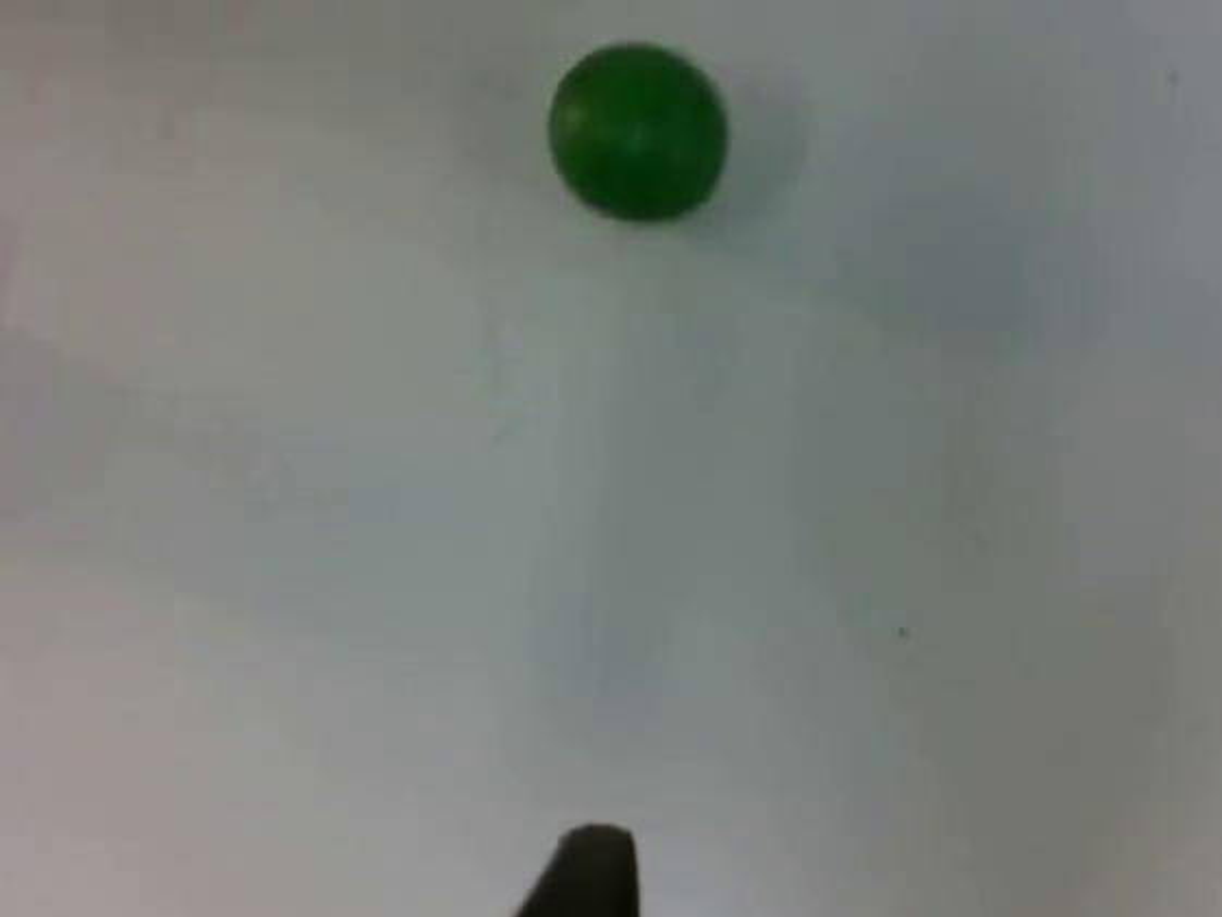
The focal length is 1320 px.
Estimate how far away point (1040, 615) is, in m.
0.338
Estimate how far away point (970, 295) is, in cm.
35.4
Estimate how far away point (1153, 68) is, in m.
0.367
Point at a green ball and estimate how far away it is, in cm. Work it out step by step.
Location: (634, 131)
Edge pixels: (547, 132), (728, 132)
Size in the image = 728 − 547 = 181 px
True size ≈ 4.6 cm
Distance = focal length × true size ÷ size in the image = 1320 × 4.6 ÷ 181 = 33.5 cm
